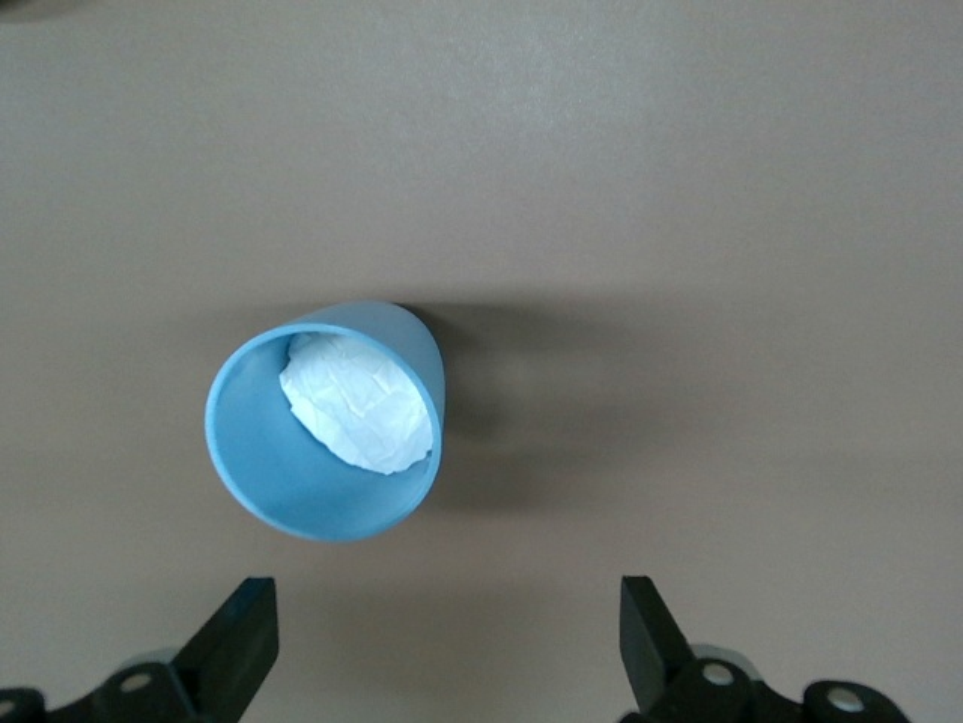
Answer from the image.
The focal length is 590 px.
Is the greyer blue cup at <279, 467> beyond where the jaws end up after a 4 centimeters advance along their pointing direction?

yes

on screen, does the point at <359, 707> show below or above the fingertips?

below

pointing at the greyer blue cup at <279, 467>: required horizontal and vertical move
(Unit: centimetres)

left: 7.0, up: 1.8

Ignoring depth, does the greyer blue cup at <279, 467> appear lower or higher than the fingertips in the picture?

higher

